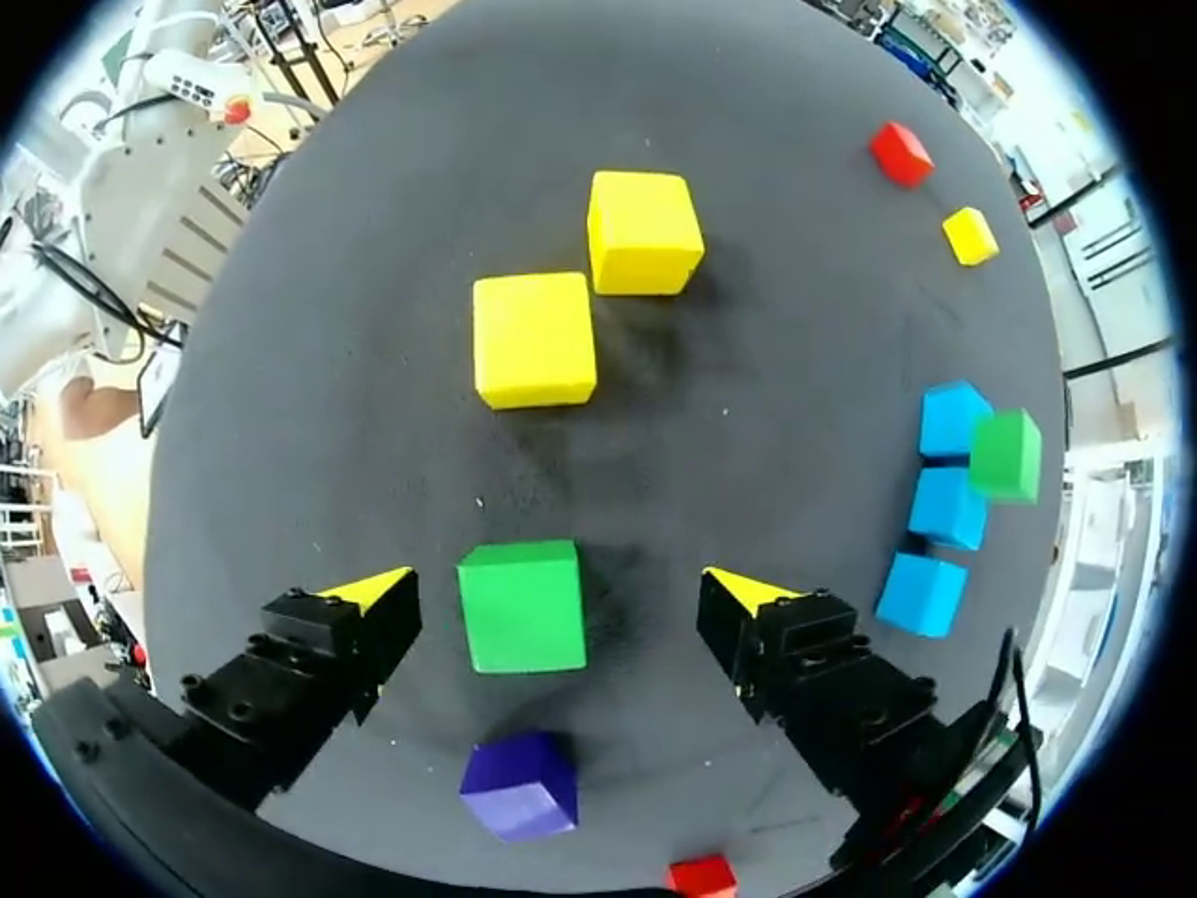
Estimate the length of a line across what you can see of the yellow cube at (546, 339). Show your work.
Real size ~ 2.9 cm
Edges: (474, 344), (592, 336)
Apparent size = sqrt((592 - 474)**2 + (344 - 336)**2) = 118 px
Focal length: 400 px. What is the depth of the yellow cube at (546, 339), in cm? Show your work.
Distance from the camera = focal length * real size / apparent size = 400 * 2.9 / 118 = 9.8 cm
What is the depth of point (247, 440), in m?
0.118
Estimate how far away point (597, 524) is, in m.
0.121
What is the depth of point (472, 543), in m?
0.119
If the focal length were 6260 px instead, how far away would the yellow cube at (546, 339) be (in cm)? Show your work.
Distance from the camera = focal length * real size / apparent size = 6260 * 2.9 / 118 = 153.8 cm
